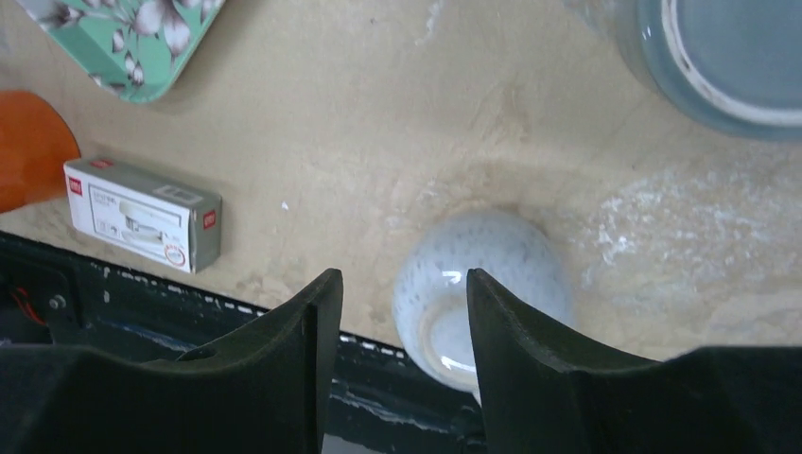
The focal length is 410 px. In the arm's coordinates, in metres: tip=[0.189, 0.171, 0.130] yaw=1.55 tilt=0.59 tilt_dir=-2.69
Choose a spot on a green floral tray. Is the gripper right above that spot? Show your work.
Green floral tray: pixel (129, 38)
Spot straight below the gripper: (462, 189)
Error right in the image ≈ -0.229 m
Error up in the image ≈ 0.091 m
Image right, in the arm's axes = (cos(yaw), sin(yaw)) = (cos(1.55), sin(1.55)) = (0.021, 1.000)
Image up, in the arm's axes = (-sin(yaw), cos(yaw)) = (-1.000, 0.021)
Move = error right × image right + error up × image up = -0.229 × (0.021, 1.000) + 0.091 × (-1.000, 0.021) = (-0.096, -0.227) m
New position = tip + move = (0.189, 0.171) + (-0.096, -0.227) = (0.093, -0.056) m
Length of the move = √((-0.096)² + (-0.227)²) = 0.246 m
Lined up (within 0.02 m)? 0.246 ≥ 0.02, so no
